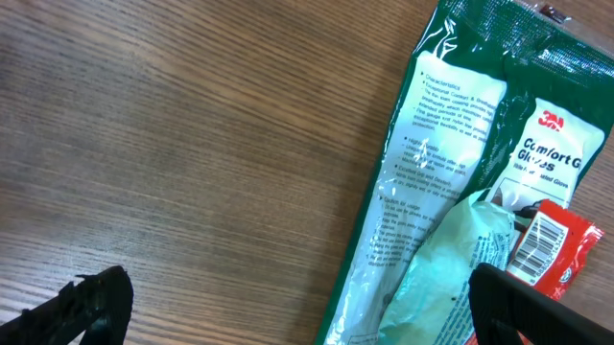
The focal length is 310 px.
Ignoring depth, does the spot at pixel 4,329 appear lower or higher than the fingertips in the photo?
Lower.
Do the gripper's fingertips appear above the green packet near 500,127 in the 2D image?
No.
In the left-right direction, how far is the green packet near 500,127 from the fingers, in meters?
0.105 meters right.
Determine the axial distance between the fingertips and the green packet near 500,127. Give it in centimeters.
~9.0 centimeters.
